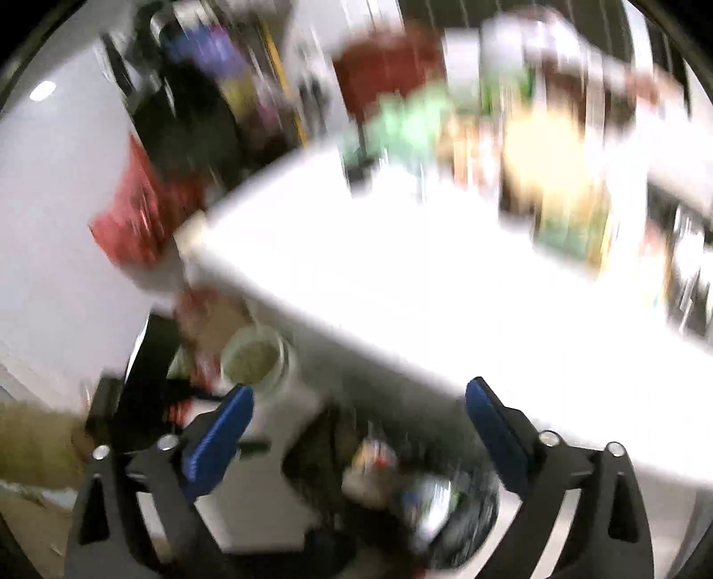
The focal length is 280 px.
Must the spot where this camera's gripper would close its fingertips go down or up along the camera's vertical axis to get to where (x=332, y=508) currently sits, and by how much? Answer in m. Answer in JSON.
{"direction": "down", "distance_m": 0.341}

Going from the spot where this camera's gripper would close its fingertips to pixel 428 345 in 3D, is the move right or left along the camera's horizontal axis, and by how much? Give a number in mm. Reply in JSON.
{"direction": "right", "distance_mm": 40}

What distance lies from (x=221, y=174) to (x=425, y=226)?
21.44 inches

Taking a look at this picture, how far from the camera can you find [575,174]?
16.5 centimetres

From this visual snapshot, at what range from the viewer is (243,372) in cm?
109.3

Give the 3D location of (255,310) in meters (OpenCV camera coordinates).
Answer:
(-0.099, 0.002, 0.251)

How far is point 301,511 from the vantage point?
72.1cm

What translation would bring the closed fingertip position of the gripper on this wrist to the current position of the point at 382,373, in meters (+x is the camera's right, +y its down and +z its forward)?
(0.014, 0.005, 0.042)

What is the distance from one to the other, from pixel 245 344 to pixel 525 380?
116.9 centimetres

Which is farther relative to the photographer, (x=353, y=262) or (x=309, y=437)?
(x=309, y=437)

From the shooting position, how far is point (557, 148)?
168mm

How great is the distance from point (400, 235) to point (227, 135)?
0.50m

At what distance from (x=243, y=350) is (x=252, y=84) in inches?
39.85

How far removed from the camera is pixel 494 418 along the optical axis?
0.279 feet

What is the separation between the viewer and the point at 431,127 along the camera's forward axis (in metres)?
0.28

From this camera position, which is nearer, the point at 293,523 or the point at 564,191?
the point at 564,191

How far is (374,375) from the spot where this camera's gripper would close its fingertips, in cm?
5.4

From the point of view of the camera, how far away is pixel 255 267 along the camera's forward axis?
0.817 feet

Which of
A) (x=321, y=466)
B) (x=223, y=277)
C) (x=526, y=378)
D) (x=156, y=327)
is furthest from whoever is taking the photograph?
(x=321, y=466)

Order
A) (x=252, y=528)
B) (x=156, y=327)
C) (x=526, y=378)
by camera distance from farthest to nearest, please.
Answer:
(x=252, y=528) → (x=156, y=327) → (x=526, y=378)

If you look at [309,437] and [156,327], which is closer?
[156,327]

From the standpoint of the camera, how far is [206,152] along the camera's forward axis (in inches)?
19.03

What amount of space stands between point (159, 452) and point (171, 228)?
1152mm

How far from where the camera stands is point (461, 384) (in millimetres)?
135

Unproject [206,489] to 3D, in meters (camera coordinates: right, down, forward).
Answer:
(-0.047, 0.056, 0.062)

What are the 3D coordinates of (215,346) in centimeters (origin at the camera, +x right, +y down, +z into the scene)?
(-62.6, 16.7, 107.5)

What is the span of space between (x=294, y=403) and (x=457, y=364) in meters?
0.97
